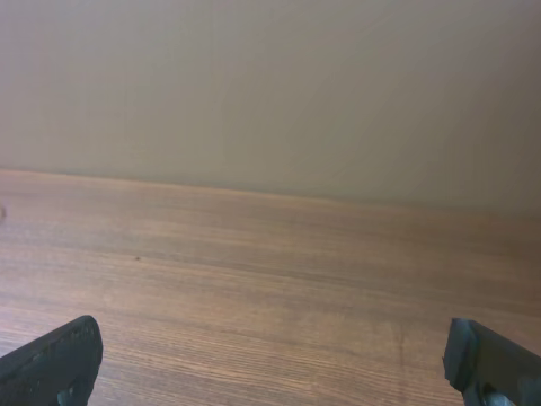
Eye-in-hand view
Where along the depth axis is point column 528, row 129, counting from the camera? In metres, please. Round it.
Approx. 0.53m
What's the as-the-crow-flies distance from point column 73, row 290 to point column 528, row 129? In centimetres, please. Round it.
Approx. 65cm
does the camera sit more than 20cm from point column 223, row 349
Yes
